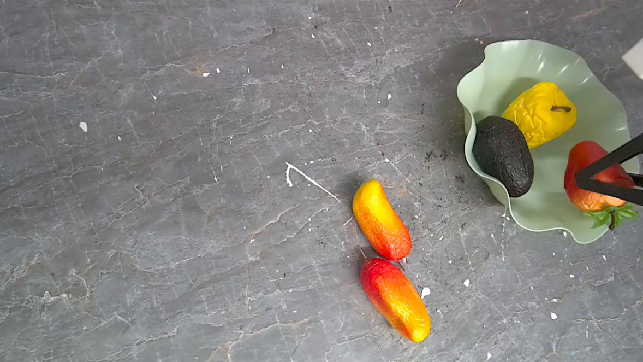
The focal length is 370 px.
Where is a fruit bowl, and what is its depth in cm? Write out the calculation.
Location: (519, 63)
Edges: (516, 222), (559, 48)
Size in pixels = sqrt((559 - 516)^2 + (222 - 48)^2) = 179 px
True size ≈ 21.4 cm
Depth = focal length * true size / size in pixels = 370 * 21.4 / 179 = 44.2 cm
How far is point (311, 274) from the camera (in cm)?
36.5
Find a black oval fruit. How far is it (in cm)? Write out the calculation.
Location: (501, 148)
Edges: (486, 172), (523, 135)
Size in pixels = sqrt((523 - 486)^2 + (172 - 135)^2) = 52 px
True size ≈ 5.5 cm
Depth = focal length * true size / size in pixels = 370 * 5.5 / 52 = 39.1 cm
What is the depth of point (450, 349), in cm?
37.9
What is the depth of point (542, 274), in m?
0.425
